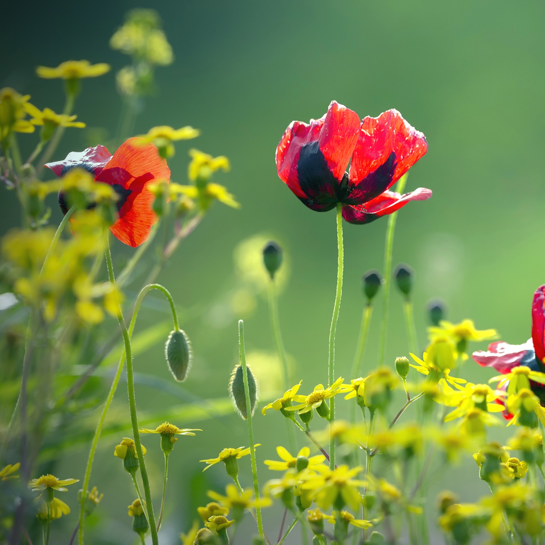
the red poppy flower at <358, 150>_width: 57 millimeters
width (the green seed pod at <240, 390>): 11 millimeters
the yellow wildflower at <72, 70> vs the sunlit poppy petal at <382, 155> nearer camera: the yellow wildflower
